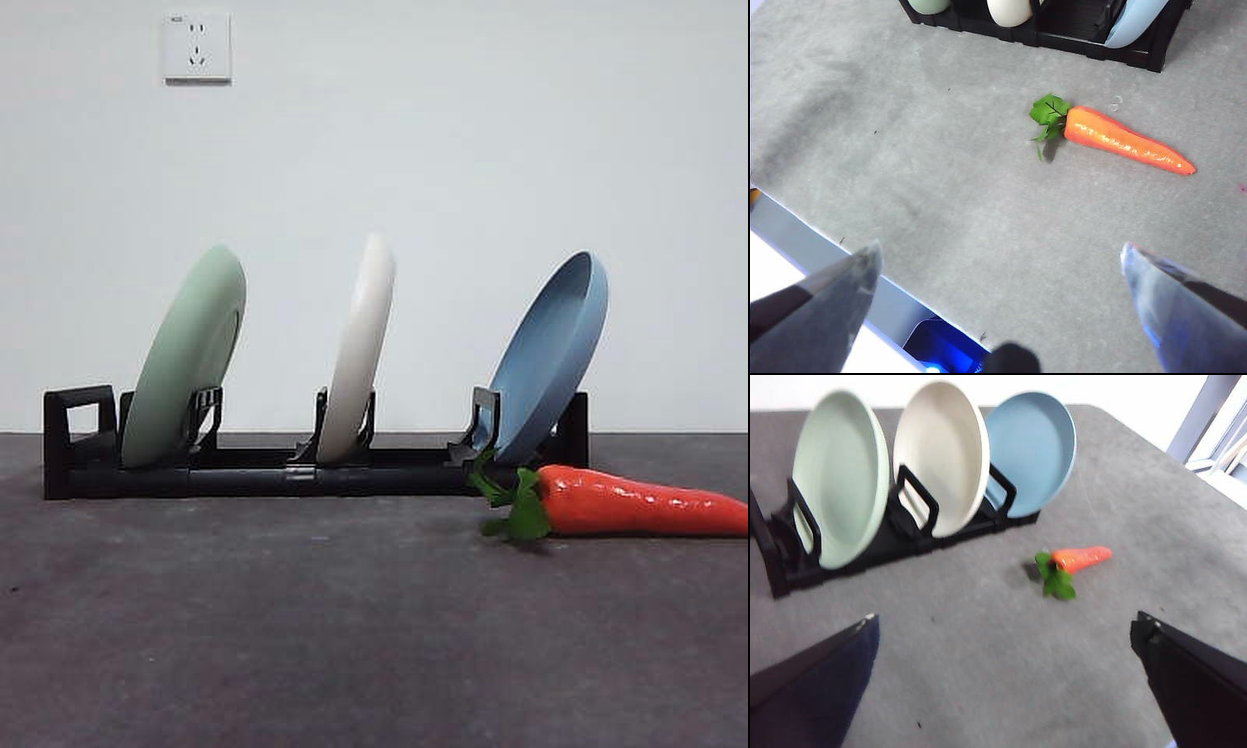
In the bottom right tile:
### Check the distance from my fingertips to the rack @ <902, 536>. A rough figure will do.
43 centimeters

